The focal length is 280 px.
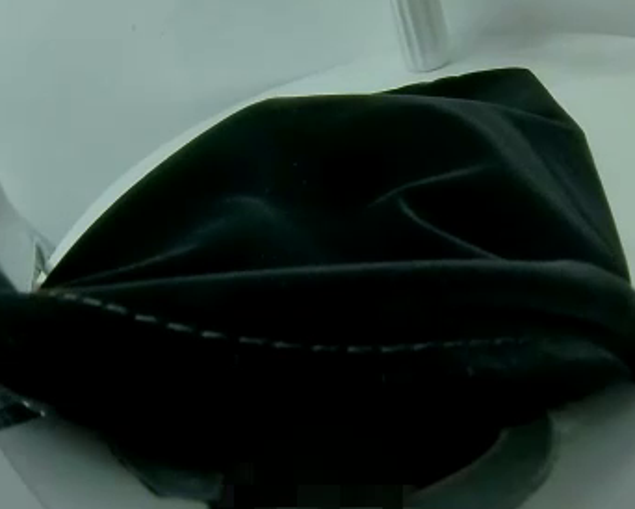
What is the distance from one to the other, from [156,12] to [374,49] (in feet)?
1.288

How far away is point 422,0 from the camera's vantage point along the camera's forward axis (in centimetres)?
20.2

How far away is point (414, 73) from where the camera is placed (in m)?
0.275

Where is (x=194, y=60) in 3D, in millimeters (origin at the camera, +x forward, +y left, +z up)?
(415, 236, 346)

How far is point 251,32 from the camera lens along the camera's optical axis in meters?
0.354

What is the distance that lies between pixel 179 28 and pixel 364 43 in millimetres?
331

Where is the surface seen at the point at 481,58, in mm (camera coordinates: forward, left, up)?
(242, -192, 217)

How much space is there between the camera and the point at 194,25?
354mm

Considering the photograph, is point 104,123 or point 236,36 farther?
point 104,123

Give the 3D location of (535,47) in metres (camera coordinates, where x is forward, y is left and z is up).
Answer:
(0.217, -0.259, 0.228)

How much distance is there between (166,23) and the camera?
356mm

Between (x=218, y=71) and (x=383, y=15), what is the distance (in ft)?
1.016

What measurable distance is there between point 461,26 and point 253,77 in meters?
0.352

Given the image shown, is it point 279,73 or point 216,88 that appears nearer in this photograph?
point 279,73

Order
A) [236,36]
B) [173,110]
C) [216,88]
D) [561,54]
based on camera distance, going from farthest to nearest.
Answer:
[173,110] → [216,88] → [236,36] → [561,54]

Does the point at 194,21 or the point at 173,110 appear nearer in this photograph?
the point at 194,21

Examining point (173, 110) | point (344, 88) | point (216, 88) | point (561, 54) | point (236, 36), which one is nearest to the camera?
point (561, 54)

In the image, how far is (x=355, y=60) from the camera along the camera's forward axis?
0.364m

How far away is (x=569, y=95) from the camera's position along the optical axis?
0.540 feet

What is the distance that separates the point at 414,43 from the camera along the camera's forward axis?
0.795 ft

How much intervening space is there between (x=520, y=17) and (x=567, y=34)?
70mm

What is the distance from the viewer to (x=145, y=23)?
14.09 inches

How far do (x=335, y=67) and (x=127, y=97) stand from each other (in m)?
0.491
